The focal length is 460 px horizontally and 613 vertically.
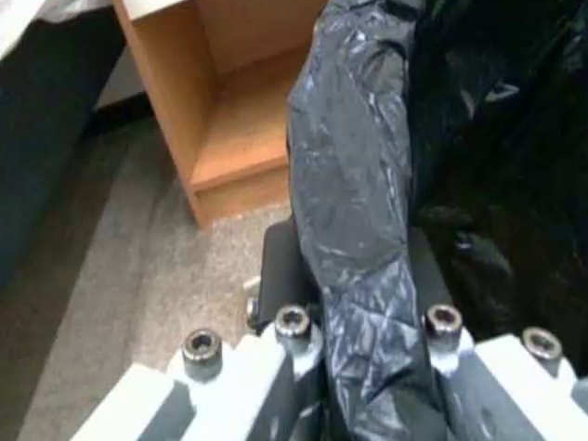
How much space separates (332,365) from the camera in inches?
3.40

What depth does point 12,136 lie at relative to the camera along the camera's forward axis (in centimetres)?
51.0

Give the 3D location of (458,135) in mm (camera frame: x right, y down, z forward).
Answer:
(68, -27, 186)

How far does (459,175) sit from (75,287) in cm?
71.4

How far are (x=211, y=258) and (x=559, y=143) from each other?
0.568m

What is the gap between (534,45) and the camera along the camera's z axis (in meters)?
0.180

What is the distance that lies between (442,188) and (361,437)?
5.27 inches

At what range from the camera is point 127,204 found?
861mm

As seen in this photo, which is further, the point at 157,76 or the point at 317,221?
the point at 157,76

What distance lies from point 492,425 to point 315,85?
0.072 m

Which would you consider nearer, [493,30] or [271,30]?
[493,30]

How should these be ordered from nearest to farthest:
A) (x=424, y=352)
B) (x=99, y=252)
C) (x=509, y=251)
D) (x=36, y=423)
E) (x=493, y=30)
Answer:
(x=424, y=352) < (x=493, y=30) < (x=509, y=251) < (x=36, y=423) < (x=99, y=252)

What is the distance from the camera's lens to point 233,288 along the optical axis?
65.4cm

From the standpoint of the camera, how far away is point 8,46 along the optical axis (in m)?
0.443

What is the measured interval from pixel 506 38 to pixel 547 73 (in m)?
0.024

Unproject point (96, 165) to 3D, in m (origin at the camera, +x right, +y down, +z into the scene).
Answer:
(-0.435, -0.091, 0.995)

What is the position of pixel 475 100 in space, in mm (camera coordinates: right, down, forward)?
(74, -37, 184)

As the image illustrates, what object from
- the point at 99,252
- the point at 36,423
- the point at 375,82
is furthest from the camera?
the point at 99,252

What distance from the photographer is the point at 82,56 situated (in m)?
0.661

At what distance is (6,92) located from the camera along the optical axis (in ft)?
1.656

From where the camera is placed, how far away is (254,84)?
0.860 m

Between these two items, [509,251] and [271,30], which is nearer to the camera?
[509,251]

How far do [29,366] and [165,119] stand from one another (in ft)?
1.124
